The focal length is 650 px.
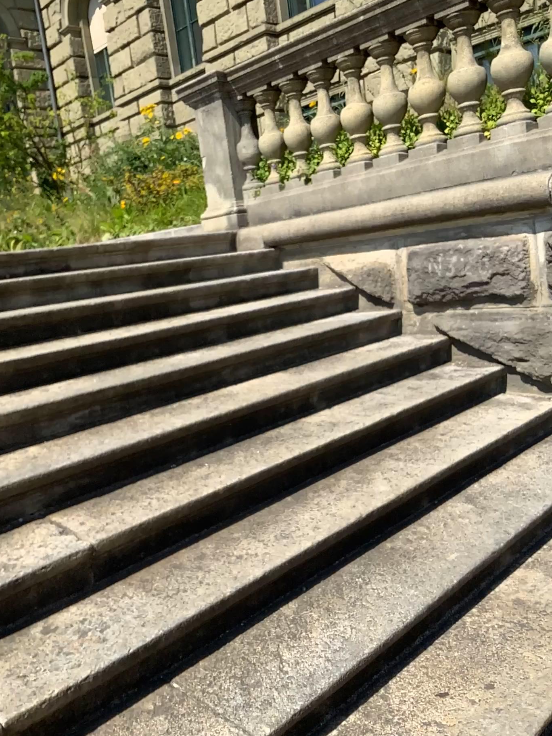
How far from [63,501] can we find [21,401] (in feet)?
1.69

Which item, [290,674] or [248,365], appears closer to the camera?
[290,674]

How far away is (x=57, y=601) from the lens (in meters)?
1.77

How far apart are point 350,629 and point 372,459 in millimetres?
955

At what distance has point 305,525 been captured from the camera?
6.79 feet

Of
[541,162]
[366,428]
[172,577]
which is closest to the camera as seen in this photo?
[172,577]

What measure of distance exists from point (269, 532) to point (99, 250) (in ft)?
7.79

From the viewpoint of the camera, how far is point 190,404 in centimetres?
263

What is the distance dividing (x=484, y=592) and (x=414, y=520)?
34cm

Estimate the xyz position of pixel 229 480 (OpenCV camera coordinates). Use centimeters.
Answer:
(-15, 37, 215)

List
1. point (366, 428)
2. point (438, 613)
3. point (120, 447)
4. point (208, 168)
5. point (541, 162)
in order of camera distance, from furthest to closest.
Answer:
point (208, 168)
point (541, 162)
point (366, 428)
point (120, 447)
point (438, 613)

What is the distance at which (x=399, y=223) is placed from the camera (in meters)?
3.56

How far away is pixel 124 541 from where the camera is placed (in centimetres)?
190

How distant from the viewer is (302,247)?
3.97 metres

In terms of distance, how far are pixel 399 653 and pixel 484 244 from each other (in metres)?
2.10

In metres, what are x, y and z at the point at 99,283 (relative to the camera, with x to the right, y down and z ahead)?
(-0.95, -0.46, 3.52)

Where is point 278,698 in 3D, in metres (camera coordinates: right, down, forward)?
(0.01, 0.77, 1.52)

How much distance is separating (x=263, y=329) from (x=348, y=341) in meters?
0.48

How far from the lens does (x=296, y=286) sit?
13.0ft

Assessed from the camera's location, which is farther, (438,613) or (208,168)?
(208,168)

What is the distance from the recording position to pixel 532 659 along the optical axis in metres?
1.74

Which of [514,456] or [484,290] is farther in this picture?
[484,290]

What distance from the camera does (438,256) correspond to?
338 centimetres
